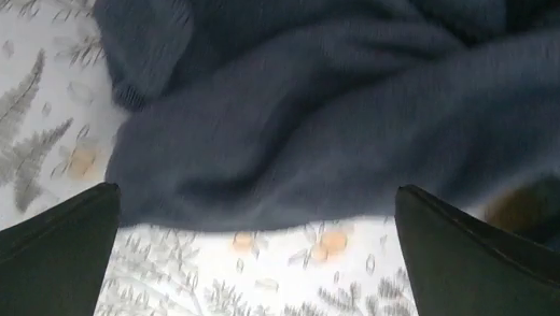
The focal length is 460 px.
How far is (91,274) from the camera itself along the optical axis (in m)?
0.124

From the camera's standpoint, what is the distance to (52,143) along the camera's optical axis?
0.595 ft

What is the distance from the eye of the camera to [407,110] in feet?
0.469

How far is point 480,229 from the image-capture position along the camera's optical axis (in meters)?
0.106

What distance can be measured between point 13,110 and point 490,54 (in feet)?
0.555

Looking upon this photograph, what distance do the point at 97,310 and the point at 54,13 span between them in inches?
5.46

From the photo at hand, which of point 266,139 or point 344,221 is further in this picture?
point 344,221

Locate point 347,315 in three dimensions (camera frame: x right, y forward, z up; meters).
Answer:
(0.034, 0.243, -0.081)

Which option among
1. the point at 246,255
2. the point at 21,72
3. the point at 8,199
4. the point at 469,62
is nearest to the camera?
the point at 469,62

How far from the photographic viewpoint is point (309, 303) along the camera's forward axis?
236 mm

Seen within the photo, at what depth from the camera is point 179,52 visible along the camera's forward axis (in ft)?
0.465

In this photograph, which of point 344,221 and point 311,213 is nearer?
point 311,213

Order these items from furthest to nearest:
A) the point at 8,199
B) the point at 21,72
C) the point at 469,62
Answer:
the point at 8,199
the point at 21,72
the point at 469,62

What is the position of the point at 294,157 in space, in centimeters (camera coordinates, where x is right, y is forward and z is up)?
(0.5, 15.4, 0.0)

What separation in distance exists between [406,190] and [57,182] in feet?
0.455

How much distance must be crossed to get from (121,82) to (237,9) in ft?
0.174

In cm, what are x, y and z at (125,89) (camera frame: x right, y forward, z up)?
(-5.5, 16.3, 2.5)

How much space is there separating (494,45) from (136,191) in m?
0.125

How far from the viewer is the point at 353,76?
15.0 cm

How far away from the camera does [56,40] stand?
164 millimetres

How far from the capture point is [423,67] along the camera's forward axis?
14.3cm

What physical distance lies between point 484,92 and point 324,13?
54 mm

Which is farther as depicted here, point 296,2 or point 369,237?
point 369,237
